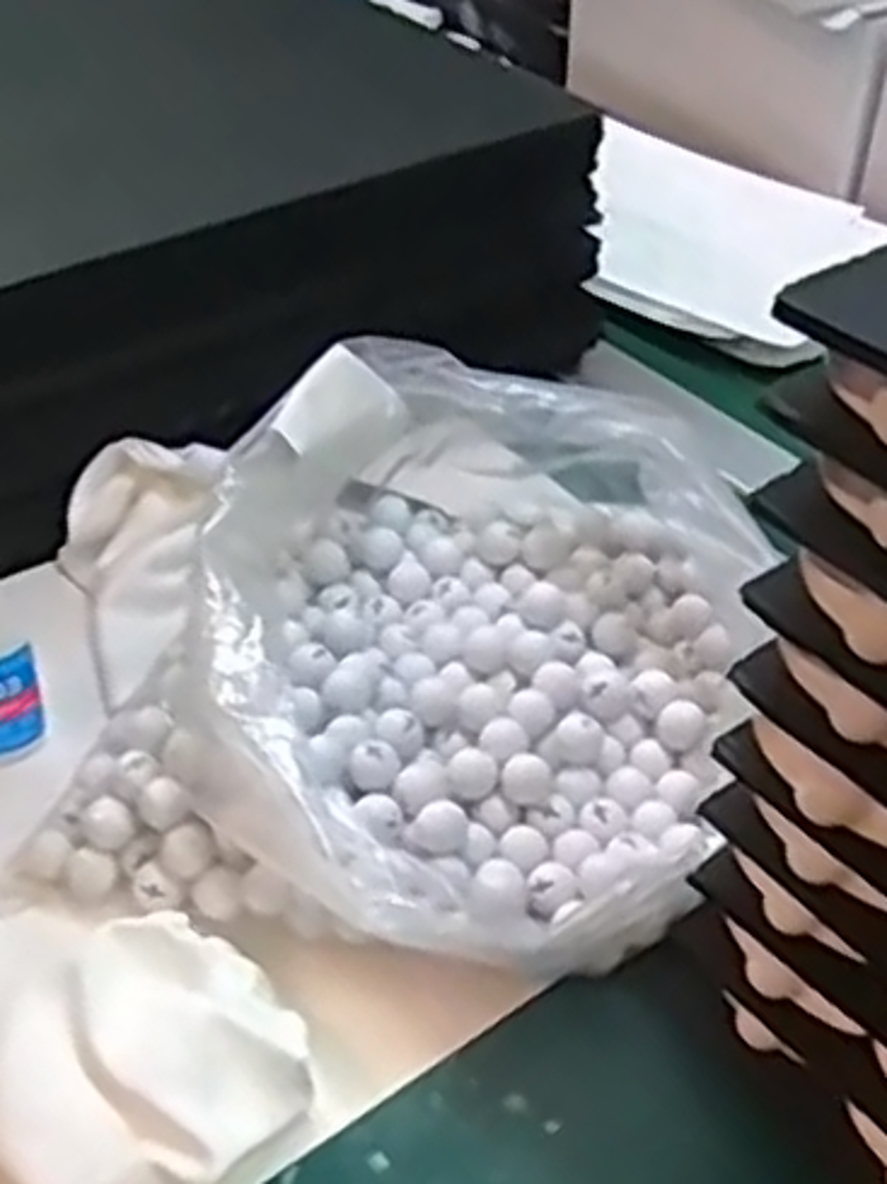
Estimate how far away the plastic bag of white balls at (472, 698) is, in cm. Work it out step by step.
Edges: (527, 379), (397, 946)
Real size ≈ 19.6 cm
Size in the image = √((527 − 397)² + (946 − 379)²) = 582 px
Focal length ≈ 1460 px
Distance = focal length × real size ÷ size in the image = 1460 × 19.6 ÷ 582 = 49.2 cm
